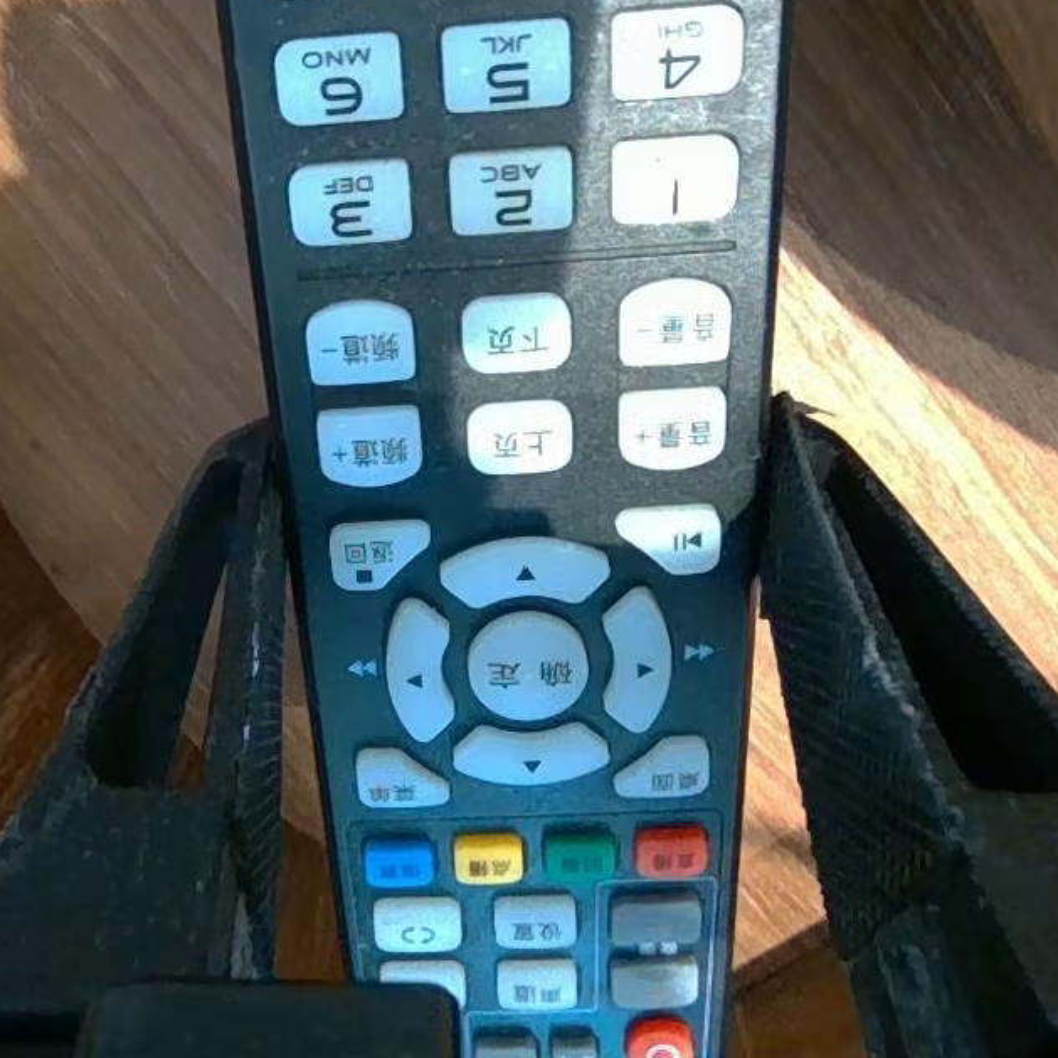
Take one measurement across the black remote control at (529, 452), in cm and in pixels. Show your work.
Physical size ≈ 4.1 cm
Edges: (285, 452), (761, 452)
Size in the image = 761 - 285 = 476 px
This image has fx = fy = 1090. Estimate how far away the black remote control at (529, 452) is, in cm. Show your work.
Distance = focal length · physical size / size in the image = 1090 · 4.1 / 476 = 9.4 cm
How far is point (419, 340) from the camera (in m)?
0.092
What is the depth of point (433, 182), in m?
0.088
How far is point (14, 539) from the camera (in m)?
0.199
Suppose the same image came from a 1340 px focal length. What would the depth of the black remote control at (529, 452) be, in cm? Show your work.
Distance = focal length · physical size / size in the image = 1340 · 4.1 / 476 = 11.5 cm
